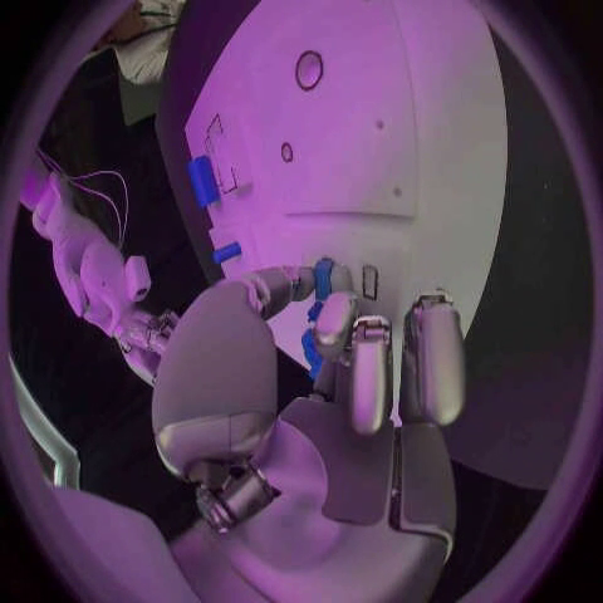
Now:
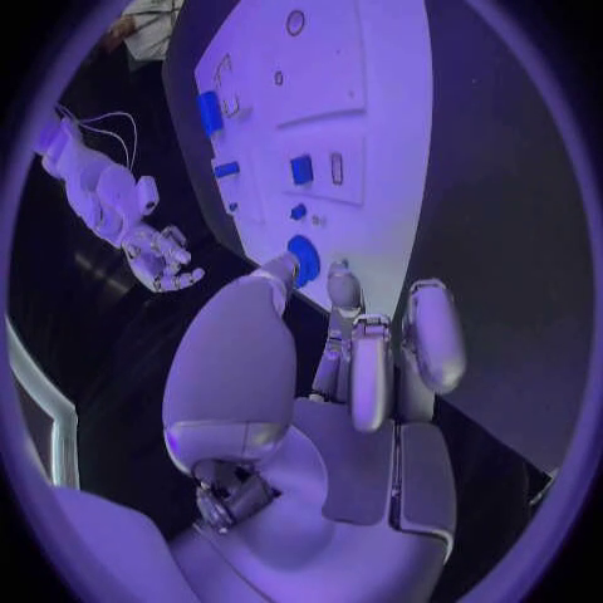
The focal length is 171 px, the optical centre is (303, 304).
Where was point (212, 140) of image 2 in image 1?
[210, 211]
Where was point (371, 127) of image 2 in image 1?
[420, 238]
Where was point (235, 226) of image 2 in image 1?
hidden
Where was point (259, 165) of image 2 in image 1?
[266, 253]
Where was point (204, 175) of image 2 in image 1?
[202, 244]
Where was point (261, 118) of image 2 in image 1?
[267, 199]
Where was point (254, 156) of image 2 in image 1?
[259, 242]
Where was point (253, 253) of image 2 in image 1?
hidden
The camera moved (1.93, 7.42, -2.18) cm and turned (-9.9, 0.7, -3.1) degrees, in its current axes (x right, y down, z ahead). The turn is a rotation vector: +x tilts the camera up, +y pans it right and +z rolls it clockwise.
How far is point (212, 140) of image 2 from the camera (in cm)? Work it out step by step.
In image 1: (210, 211)
Lens distortion: too large to triangulate
Estimated depth ≈ 23.8 cm
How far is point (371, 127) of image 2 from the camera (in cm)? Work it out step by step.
In image 1: (420, 238)
Lens distortion: too large to triangulate
Estimated depth ≈ 10.8 cm
